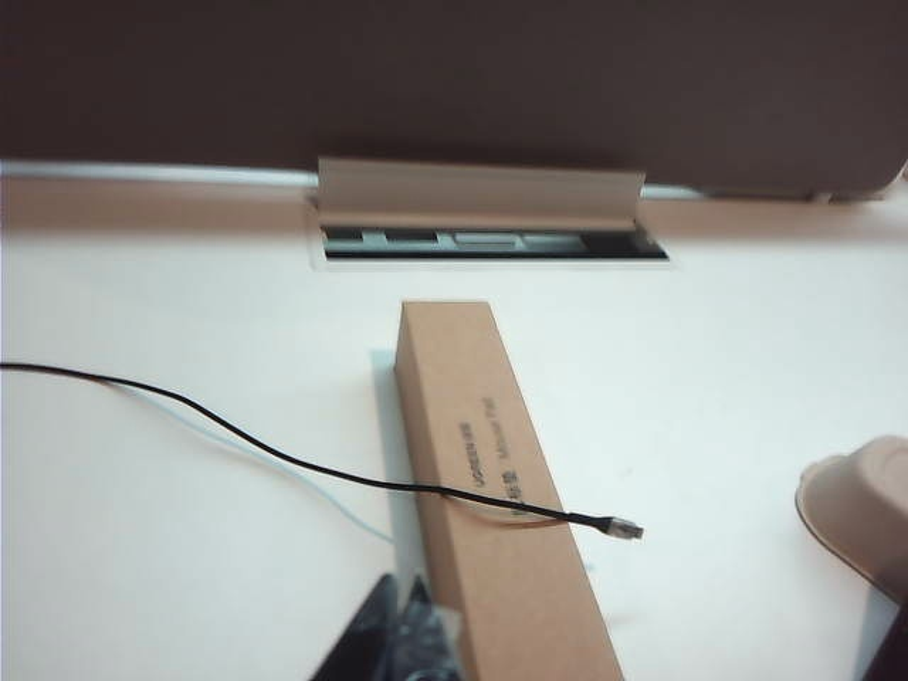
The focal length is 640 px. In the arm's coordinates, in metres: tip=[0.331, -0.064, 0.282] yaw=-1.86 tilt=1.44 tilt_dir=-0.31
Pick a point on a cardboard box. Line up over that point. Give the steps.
Cardboard box: pixel (498, 481)
Spot straight below the gripper: below the picture
Error right in the picture ≈ 0.051 m
Error up in the picture ≈ 0.187 m
Picture right, in the arm's axes = (cos(yaw), sin(yaw)) = (cos(-1.86), sin(-1.86)) = (-0.285, -0.958)
Picture up, in the arm's axes = (-sin(yaw), cos(yaw)) = (0.958, -0.285)
Move = error right × picture right + error up × picture up = 0.051 × (-0.285, -0.958) + 0.187 × (0.958, -0.285) = (0.165, -0.102) m
New position = tip + move = (0.331, -0.064) + (0.165, -0.102) = (0.496, -0.166) m
Distance to move = √(0.165² + (-0.102)²) = 0.194 m
Already lined up (within 0.02 m)? 0.194 ≥ 0.02, so no
